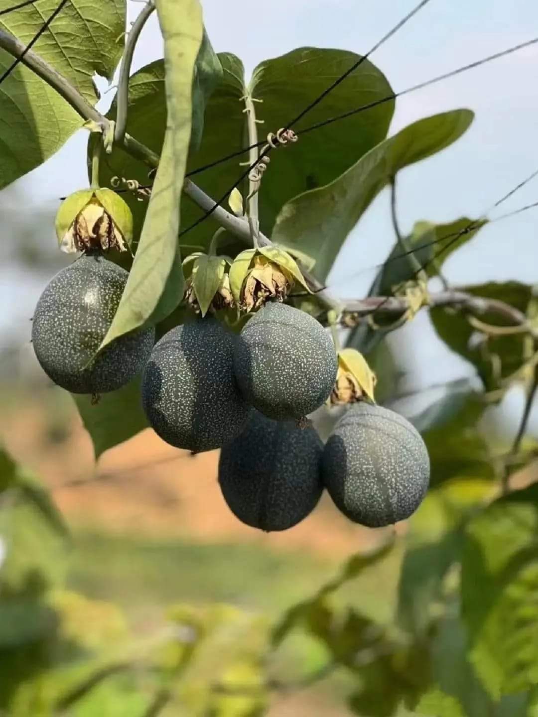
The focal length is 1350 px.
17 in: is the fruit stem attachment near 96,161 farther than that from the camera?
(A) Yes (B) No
(A)
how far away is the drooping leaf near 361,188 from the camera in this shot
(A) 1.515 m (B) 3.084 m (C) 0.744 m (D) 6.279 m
(C)
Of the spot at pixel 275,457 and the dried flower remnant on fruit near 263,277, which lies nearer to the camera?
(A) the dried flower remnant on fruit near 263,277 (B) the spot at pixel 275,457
(A)
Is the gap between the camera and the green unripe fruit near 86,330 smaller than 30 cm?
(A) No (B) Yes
(A)
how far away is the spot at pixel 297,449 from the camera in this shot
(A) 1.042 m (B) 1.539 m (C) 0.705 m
(C)
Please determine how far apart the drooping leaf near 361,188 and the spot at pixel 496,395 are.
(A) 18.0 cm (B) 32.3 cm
(B)
